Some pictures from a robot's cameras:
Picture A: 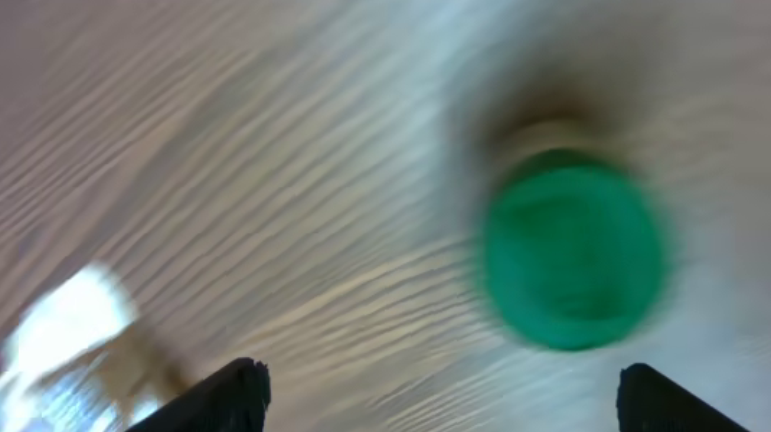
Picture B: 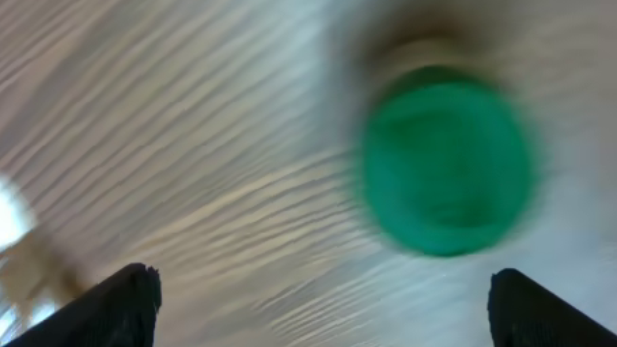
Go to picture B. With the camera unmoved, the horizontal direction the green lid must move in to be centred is left.
